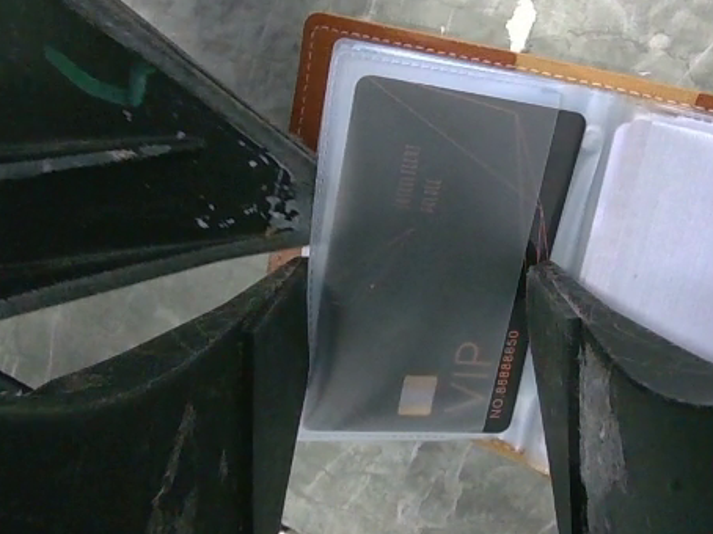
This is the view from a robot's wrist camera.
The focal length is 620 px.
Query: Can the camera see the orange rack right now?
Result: no
Query: Is there a dark grey card in view?
Result: yes
